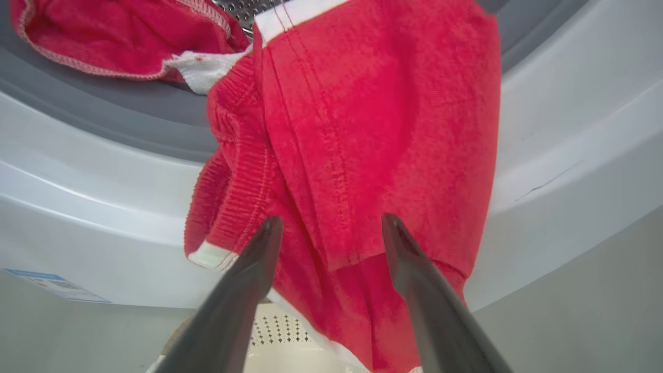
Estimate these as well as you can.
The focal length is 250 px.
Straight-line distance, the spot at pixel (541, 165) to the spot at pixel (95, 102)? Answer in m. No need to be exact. about 0.25 m
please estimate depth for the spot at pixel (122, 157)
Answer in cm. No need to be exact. about 16 cm
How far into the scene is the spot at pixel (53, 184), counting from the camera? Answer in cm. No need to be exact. about 17 cm
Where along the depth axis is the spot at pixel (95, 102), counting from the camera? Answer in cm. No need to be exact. about 14 cm
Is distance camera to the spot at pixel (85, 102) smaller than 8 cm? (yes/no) no
